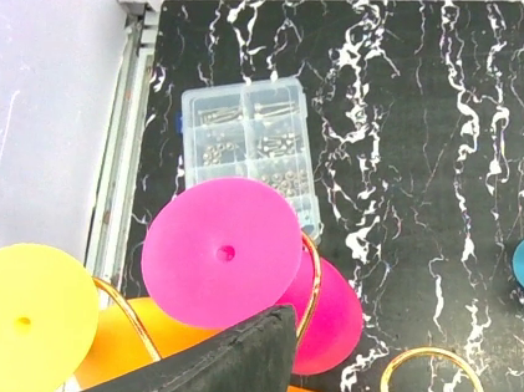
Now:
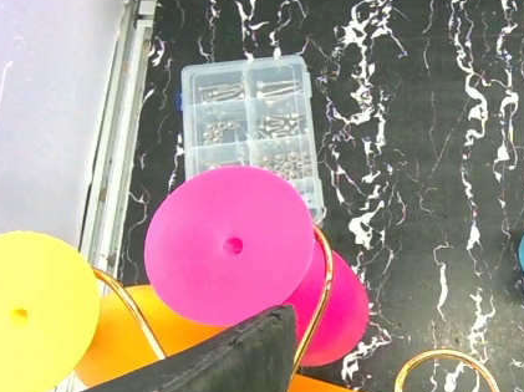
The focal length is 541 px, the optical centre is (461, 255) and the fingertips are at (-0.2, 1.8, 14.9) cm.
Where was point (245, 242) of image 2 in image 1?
[237, 249]
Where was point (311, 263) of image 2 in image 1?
[299, 268]
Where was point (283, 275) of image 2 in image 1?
[273, 280]
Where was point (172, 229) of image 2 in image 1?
[167, 238]
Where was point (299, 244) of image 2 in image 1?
[288, 250]
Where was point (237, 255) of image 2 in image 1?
[229, 262]
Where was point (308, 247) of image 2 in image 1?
[296, 252]
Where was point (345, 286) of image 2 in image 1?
[338, 296]
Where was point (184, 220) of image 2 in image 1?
[179, 230]
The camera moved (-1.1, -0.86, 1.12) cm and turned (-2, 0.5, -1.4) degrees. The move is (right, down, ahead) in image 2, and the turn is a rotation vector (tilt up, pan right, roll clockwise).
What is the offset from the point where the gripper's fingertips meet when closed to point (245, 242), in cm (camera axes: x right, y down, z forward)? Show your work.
Match in image 1: (237, 249)
Lens distortion: small
With the camera's turn undone = (237, 249) rotated by (2, -0.5, 1.4) degrees = (232, 224)
Shift in y = 224 - 242 = -18 px
Pixels from centre = 224 - 255 = -31 px
Depth = (focal length × move down - pixels from centre × move ahead) / shift = (541 × (-0.86) - (-31) × 1.12) / (-18) = (-465.26 - (-34.72)) / (-18) = -430.54 / (-18) = 23.9 cm
Right of the camera = (x - centre x) × depth / focal length = (245 - 461) × 23.9 / 541 = -9.5 cm
Down from the camera = (y - centre y) × depth / focal length = (242 - 255) × 23.9 / 541 = -0.6 cm
Offset = (right, down, depth) - fingertips = (-9.5, -0.6, 23.9) - (-0.2, 1.8, 14.9) = (-9.3, -2.4, 9.0) cm
Between the fingers? no
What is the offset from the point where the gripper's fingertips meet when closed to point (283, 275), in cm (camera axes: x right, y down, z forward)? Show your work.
Match in image 1: (273, 280)
Lens distortion: small
With the camera's turn undone = (273, 280) rotated by (2, -0.5, 1.4) degrees = (268, 256)
Shift in y = 256 - 275 = -19 px
Pixels from centre = 256 - 255 = 1 px
Depth = (focal length × move down - pixels from centre × move ahead) / shift = (541 × (-0.86) - 1 × 1.12) / (-19) = (-465.26 - 1.12) / (-19) = -466.38 / (-19) = 24.5 cm
Right of the camera = (x - centre x) × depth / focal length = (283 - 461) × 24.5 / 541 = -8.1 cm
Down from the camera = (y - centre y) × depth / focal length = (275 - 255) × 24.5 / 541 = 0.9 cm
Offset = (right, down, depth) - fingertips = (-8.1, 0.9, 24.5) - (-0.2, 1.8, 14.9) = (-7.9, -0.9, 9.6) cm
Between the fingers? no
